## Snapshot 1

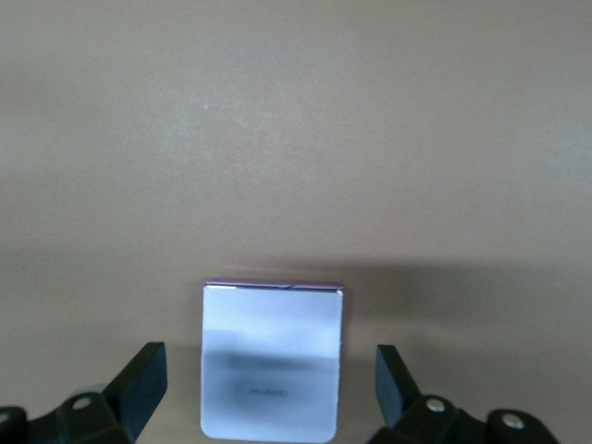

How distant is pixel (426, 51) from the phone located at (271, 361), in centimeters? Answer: 18.8
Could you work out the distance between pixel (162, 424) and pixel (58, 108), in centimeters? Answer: 19.7
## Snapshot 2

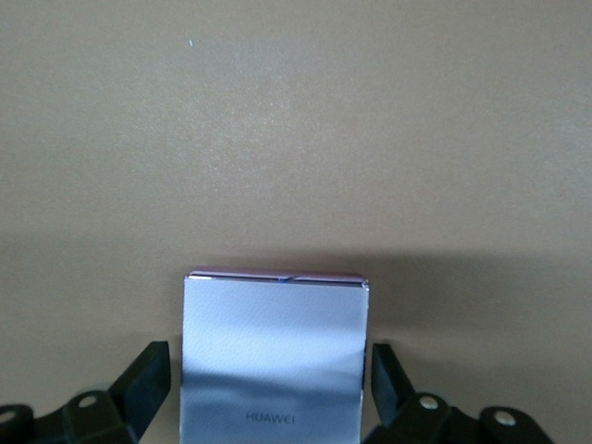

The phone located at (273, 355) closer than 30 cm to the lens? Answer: Yes
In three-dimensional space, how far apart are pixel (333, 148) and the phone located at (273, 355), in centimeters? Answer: 8.8
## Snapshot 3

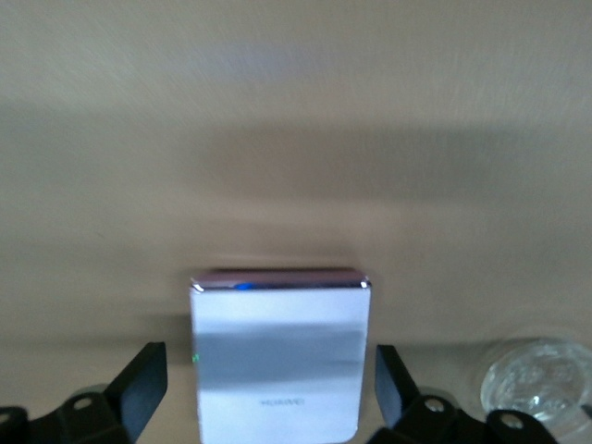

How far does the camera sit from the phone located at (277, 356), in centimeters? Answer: 15.8
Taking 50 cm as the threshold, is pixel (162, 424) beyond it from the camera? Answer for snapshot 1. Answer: No
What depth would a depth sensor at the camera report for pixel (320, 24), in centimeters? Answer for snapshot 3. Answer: 13.4
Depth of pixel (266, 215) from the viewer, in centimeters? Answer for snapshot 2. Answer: 15.7
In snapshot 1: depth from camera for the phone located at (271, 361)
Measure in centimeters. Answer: 18.5
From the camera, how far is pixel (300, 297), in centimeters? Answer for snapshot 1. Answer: 18.4
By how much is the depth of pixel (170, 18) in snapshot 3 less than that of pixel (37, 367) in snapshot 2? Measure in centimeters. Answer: 3.3
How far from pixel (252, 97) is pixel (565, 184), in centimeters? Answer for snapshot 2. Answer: 13.9
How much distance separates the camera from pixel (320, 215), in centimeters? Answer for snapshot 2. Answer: 15.5
